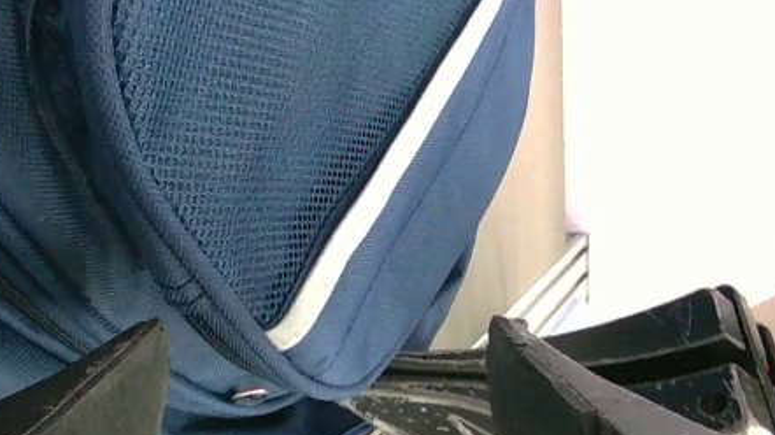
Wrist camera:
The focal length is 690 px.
| the navy bag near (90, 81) distance from fingertips | 71 millimeters. |
